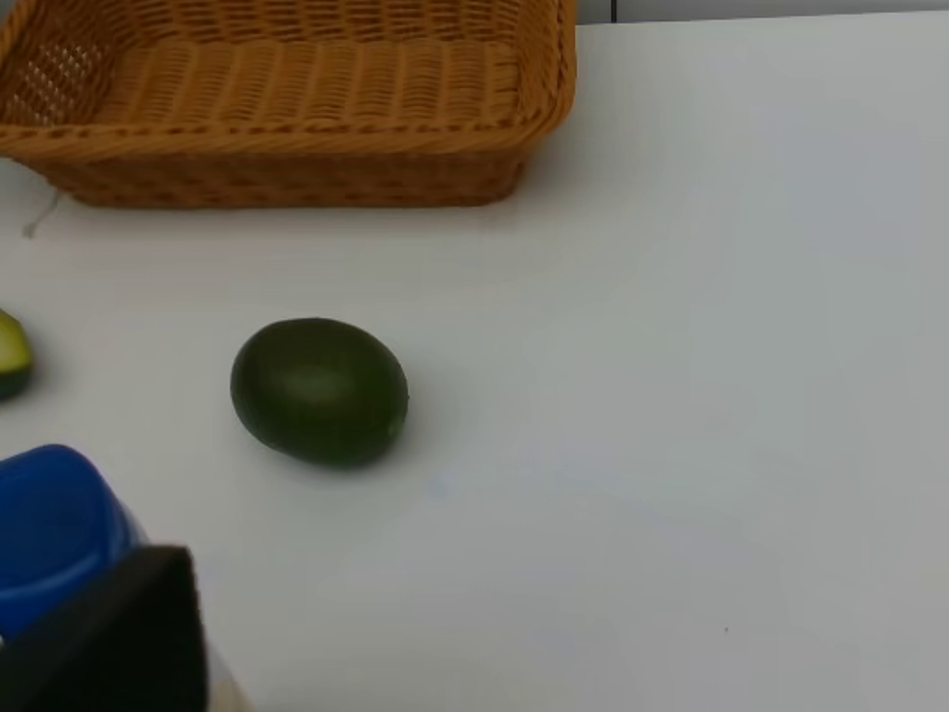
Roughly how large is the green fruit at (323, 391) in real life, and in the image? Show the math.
True span: about 7.0 cm
Edges: (236, 362), (404, 418)
Apparent span = sqrt((404 - 236)^2 + (418 - 362)^2) = 177 px
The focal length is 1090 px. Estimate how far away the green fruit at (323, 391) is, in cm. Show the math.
Distance from the camera = focal length * true span / apparent span = 1090 * 7.0 / 177 = 43.1 cm
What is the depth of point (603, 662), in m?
0.400
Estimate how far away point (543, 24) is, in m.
0.607
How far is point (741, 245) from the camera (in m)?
0.547
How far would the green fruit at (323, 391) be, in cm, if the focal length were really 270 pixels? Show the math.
Distance from the camera = focal length * true span / apparent span = 270 * 7.0 / 177 = 10.7 cm
